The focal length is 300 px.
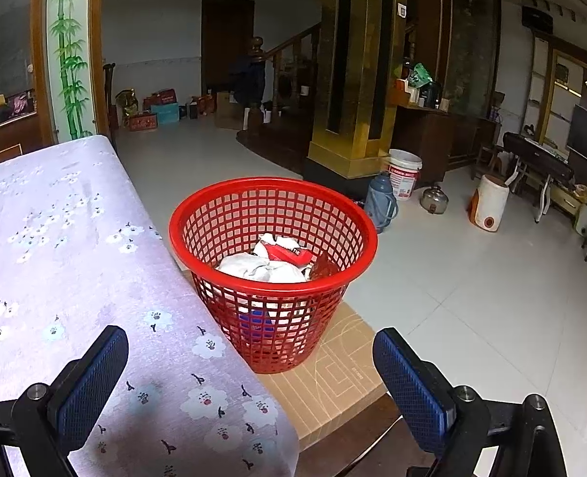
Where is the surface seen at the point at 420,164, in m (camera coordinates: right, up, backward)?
(1.026, 0.583, -2.172)

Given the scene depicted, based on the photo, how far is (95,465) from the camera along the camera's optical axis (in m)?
0.100

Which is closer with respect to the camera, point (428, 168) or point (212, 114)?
point (428, 168)

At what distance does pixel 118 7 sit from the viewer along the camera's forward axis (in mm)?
2790

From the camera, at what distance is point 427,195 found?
7.363 feet

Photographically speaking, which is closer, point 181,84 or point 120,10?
point 120,10

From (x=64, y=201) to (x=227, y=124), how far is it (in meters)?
3.525

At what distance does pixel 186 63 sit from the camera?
3938mm

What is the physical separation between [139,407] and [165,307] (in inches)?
3.48

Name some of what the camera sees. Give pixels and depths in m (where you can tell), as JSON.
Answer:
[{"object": "red mesh basket", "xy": [273, 270]}, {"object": "cardboard box", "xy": [329, 386], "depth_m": 0.339}]

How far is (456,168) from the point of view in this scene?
3338 mm

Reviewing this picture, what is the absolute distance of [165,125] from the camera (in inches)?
147.67

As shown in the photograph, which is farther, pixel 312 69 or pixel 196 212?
pixel 312 69

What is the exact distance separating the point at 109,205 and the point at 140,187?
2.009 meters

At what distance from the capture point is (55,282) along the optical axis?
0.719 ft

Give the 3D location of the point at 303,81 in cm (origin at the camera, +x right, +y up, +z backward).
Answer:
(17.5, 184.5, -318.2)

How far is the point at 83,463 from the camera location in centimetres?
9.8

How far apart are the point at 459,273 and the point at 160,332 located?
1804 mm
